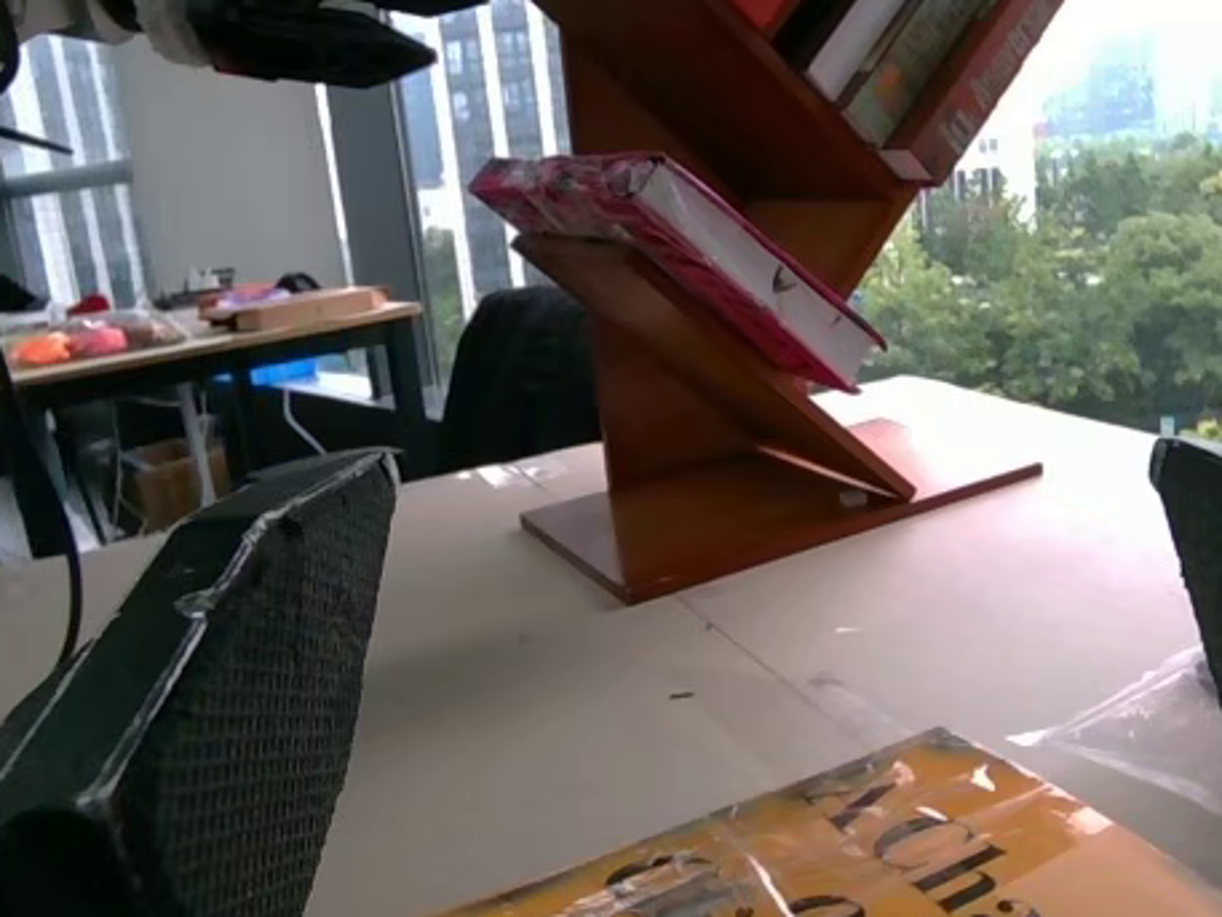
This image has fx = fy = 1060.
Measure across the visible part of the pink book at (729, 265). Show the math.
Actual size ≈ 19.6 cm
Edges: (519, 160), (880, 341)
Size in pixels = √((880 − 519)² + (341 − 160)²) = 404 px
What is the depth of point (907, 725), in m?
0.361
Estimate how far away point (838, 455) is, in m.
0.565
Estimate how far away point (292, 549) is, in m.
0.077
